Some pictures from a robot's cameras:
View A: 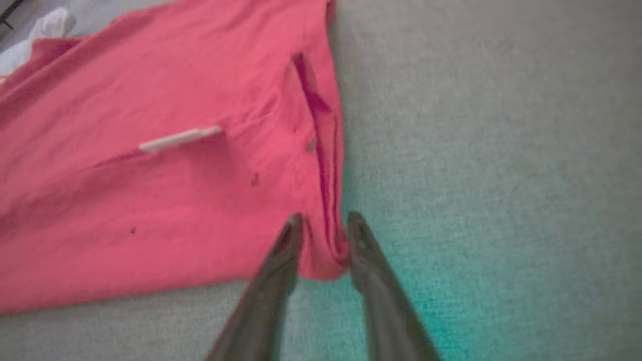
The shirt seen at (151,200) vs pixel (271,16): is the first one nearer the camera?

yes

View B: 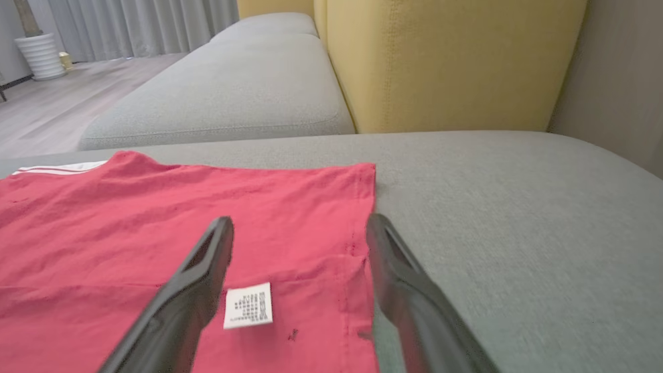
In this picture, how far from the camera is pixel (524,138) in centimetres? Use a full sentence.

Along the camera's viewing axis, pixel (524,138) is 45.5cm out.

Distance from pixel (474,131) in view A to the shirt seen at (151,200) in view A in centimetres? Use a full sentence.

The vector from the shirt seen at (151,200) in view A to pixel (474,131) in view A has a length of 16.8cm.

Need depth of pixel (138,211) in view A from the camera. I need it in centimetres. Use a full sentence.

The depth of pixel (138,211) in view A is 12.8cm.

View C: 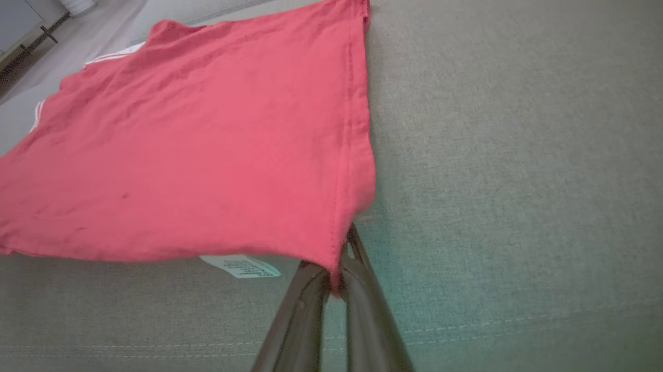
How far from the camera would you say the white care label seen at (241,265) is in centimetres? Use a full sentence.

The camera sees the white care label seen at (241,265) at a depth of 16.9cm.

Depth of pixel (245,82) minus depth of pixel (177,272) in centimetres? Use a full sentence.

In this image, pixel (245,82) is behind pixel (177,272) by roughly 5.8cm.

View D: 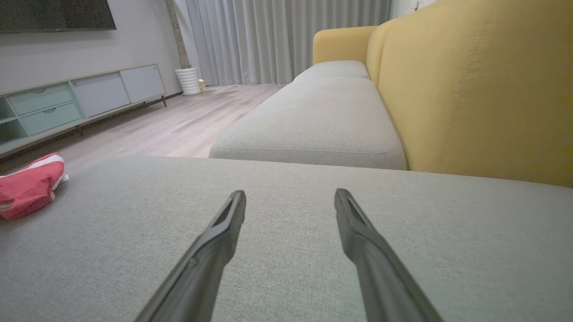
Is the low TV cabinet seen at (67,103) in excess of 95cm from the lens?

yes

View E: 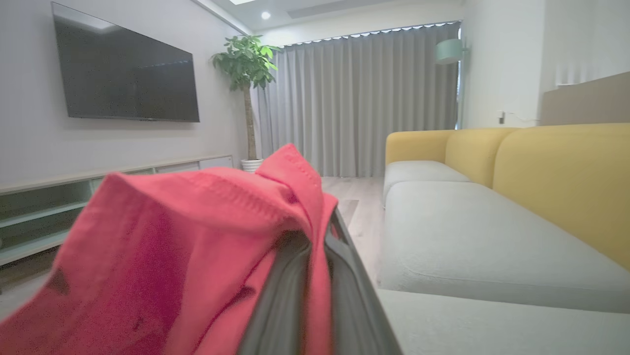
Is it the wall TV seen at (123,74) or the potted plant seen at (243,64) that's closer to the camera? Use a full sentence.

Weighing the wall TV seen at (123,74) against the potted plant seen at (243,64) for camera distance, the nearer is the wall TV.

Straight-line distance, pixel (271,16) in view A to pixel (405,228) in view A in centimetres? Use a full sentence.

distance from pixel (271,16) in view A to pixel (405,228) in view A is roughly 16.6cm

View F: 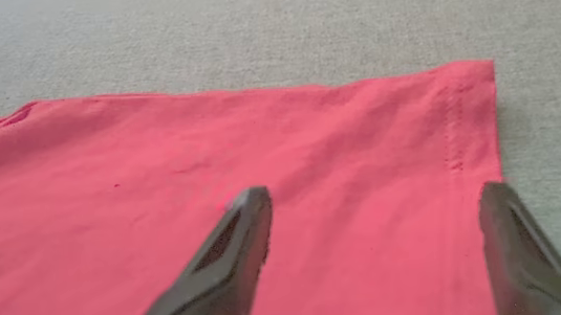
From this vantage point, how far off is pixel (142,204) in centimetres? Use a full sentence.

Pixel (142,204) sits 19.2cm from the camera.

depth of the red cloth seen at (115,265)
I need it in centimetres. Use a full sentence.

The red cloth seen at (115,265) sits 17.7cm from the camera.

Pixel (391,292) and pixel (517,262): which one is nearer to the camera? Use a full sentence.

Of pixel (391,292) and pixel (517,262), the one in front from the camera's view is pixel (517,262).

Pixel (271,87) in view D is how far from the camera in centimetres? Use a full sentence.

The camera is separated from pixel (271,87) in view D by 346.6cm.

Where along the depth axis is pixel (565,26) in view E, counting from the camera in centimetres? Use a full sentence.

Pixel (565,26) in view E has a depth from the camera of 135.0cm.

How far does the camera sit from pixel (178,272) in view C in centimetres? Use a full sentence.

Looking through the camera, pixel (178,272) in view C is about 17.8cm away.

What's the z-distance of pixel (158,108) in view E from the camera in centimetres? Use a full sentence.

The image puts pixel (158,108) in view E at a depth of 218.4cm.

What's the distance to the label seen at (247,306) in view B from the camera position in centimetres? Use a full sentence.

The distance from the camera to the label seen at (247,306) in view B is 17.6cm.

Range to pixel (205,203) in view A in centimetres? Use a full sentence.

The camera is separated from pixel (205,203) in view A by 12.4cm.

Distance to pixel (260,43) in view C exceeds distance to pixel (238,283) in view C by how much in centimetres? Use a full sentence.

Behind pixel (238,283) in view C, at a greater camera distance, sits pixel (260,43) in view C, by 10.0cm.

